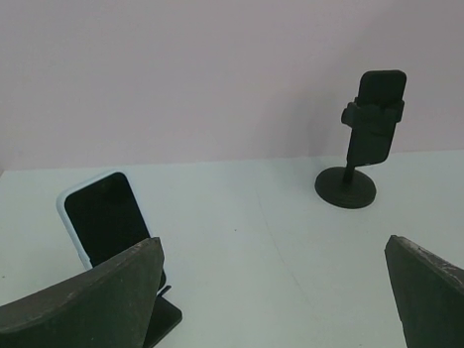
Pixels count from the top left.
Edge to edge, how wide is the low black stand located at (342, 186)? Probably around 2.8 in.
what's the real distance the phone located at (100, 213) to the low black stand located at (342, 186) I'd say 17.1 in.
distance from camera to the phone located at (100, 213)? The phone located at (100, 213) sits about 14.9 in away.
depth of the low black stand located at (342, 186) I'd say 27.6 in.
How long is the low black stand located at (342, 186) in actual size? About 4.4 in, I think.
